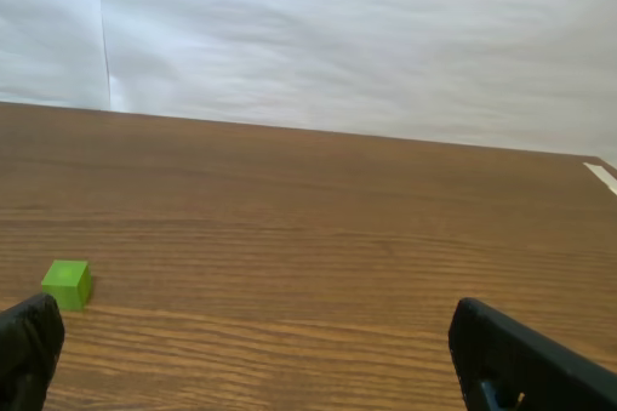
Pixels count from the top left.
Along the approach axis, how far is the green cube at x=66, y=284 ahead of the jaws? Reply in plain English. Looking down the gripper's axis, the fingertips are behind the green cube at x=66, y=284 by 15.4cm.
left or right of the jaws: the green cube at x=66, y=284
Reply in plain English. Measured against the claw, the green cube at x=66, y=284 lies left.
